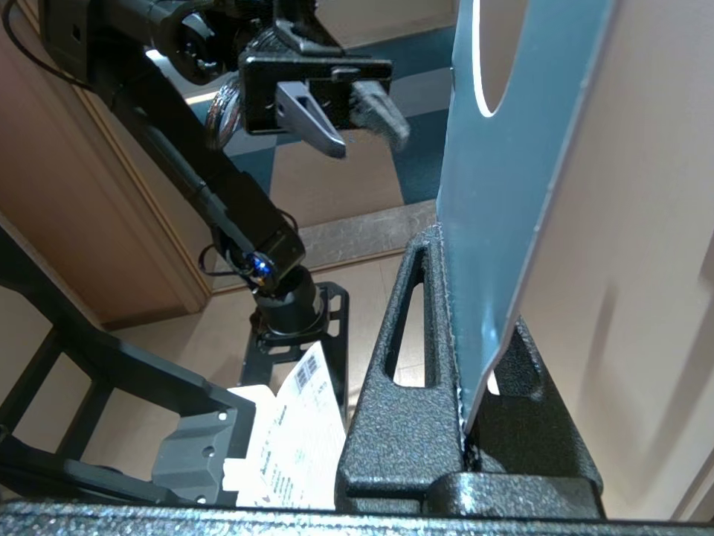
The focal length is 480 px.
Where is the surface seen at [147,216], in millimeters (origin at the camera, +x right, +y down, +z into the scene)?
(-566, -140, 1340)

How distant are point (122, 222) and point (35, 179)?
0.215 meters

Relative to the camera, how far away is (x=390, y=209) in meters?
1.592

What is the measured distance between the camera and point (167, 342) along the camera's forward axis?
1.435m

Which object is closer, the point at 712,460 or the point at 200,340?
the point at 712,460

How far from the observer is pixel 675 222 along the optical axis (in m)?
0.435

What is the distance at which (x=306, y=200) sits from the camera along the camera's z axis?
5.732 feet

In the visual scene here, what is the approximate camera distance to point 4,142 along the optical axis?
1.190 metres

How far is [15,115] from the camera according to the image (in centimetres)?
114.6

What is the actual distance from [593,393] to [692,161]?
497mm

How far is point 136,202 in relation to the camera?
4.289 ft

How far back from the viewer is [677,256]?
0.446 meters

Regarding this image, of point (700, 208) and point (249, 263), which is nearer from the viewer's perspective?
point (700, 208)

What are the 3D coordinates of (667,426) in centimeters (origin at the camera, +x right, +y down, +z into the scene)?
(38.0, 19.5, 55.1)

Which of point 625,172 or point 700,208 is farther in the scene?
point 625,172

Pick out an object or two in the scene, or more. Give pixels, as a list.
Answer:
- card (507,223)

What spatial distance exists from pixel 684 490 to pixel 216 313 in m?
1.226

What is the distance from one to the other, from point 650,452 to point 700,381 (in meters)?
0.211
